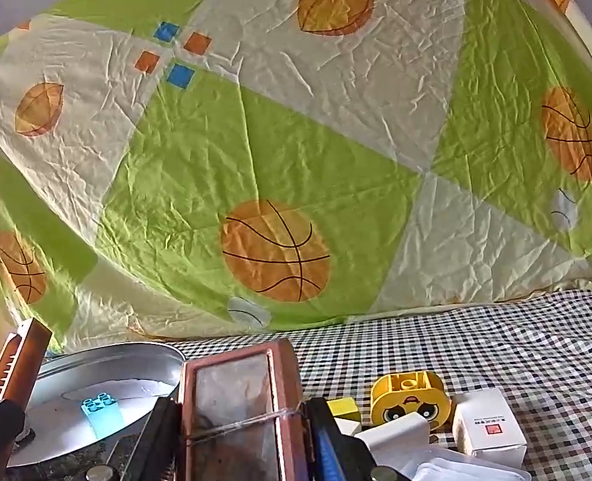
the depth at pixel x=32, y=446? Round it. 24 cm.
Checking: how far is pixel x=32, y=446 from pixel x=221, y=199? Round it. The distance is about 41 cm.
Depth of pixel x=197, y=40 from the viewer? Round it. I'd say 50 cm.
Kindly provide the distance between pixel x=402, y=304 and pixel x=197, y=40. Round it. 52 cm or so.
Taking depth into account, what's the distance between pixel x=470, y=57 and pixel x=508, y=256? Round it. That's roughly 32 cm.
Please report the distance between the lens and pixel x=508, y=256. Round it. It's 48 cm away.
